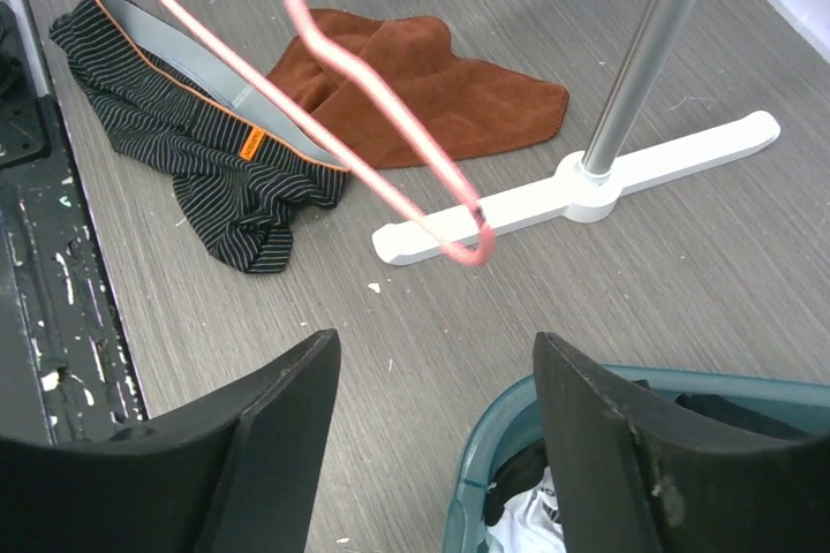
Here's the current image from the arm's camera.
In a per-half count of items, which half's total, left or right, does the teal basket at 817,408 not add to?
Left.

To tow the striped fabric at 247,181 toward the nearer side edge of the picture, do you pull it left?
Yes.

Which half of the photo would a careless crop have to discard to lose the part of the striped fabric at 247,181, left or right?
Left.

